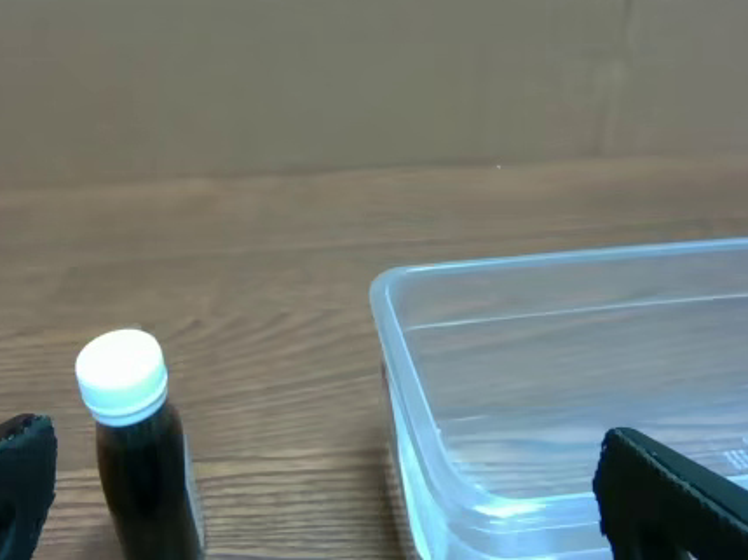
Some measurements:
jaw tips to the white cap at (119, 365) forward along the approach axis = 3.5 inches
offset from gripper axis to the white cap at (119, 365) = left: 2.8 inches, down: 2.1 inches
